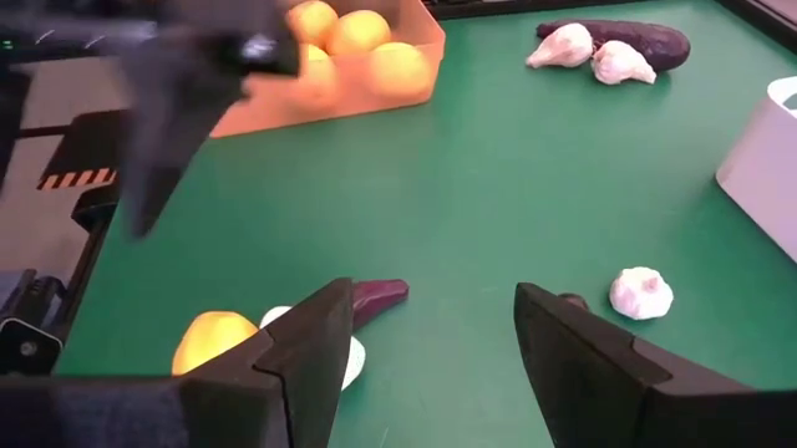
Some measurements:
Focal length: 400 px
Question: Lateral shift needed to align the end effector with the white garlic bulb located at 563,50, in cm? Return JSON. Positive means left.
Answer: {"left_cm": -16.5}

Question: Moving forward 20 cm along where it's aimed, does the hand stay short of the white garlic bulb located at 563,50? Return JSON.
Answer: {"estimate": true}

